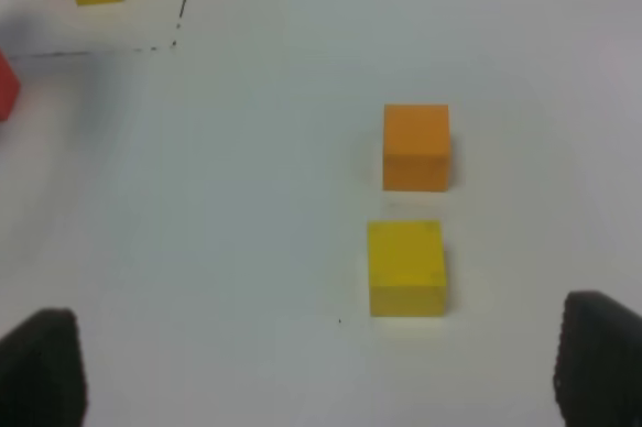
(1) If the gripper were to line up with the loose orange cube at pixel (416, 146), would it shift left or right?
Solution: right
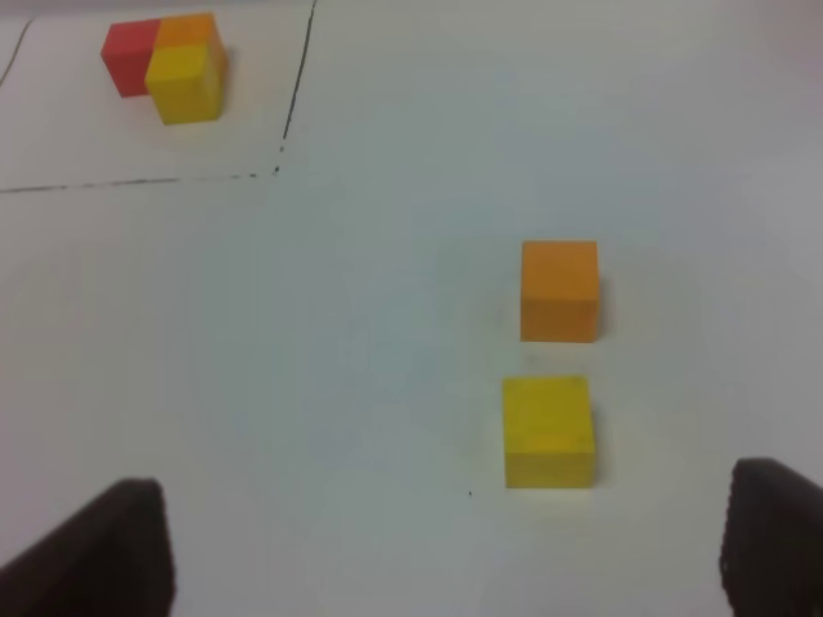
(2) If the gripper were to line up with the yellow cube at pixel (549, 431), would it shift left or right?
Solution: right
